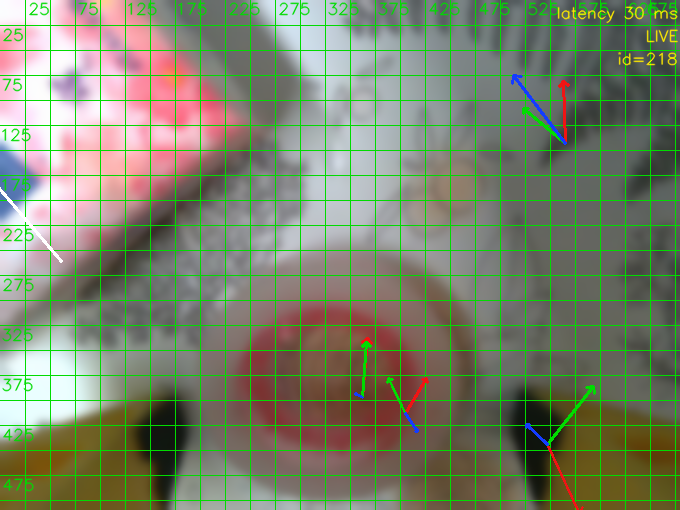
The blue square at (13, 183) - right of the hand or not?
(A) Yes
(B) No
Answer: B
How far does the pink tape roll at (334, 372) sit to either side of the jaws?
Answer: left: 0.3 centimetres
